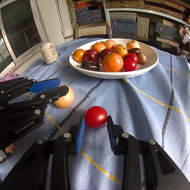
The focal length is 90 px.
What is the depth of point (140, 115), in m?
0.124
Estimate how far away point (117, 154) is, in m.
0.066
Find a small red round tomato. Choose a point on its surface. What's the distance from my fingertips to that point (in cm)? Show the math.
Where the fingertips would meet: at (96, 120), depth ≈ 12.9 cm
Small red round tomato: at (96, 117), depth ≈ 11.3 cm
Forward = object depth - fingertip depth = 11.3 - 12.9 = -1.6 cm
Right of the fingertips ≈ 0.0 cm
Down from the fingertips ≈ -0.9 cm
Straight-line distance = sqrt(forward^2 + right^2 + down^2) = sqrt((-1.6)^2 + 0.0^2 + (-0.9)^2) = 1.8 cm
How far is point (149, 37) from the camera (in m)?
0.919
